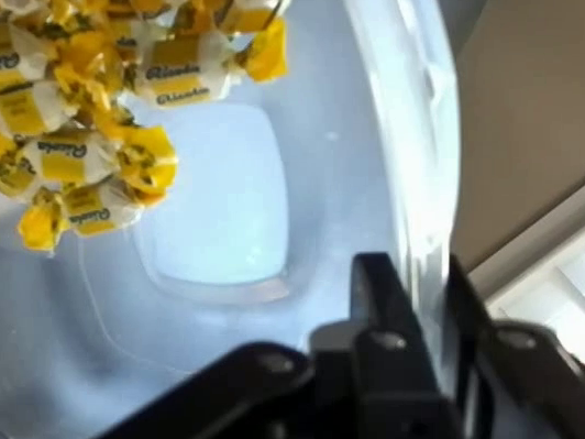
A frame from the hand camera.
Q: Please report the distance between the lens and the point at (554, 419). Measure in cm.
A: 10.1 cm or so.
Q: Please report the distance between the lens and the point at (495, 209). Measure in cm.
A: 105.4 cm or so.
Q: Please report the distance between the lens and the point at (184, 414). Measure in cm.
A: 10.7 cm or so.
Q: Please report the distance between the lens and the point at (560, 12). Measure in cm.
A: 88.3 cm or so.
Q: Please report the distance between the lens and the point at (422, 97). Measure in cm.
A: 15.7 cm or so.
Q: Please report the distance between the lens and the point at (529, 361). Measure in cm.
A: 12.3 cm or so.
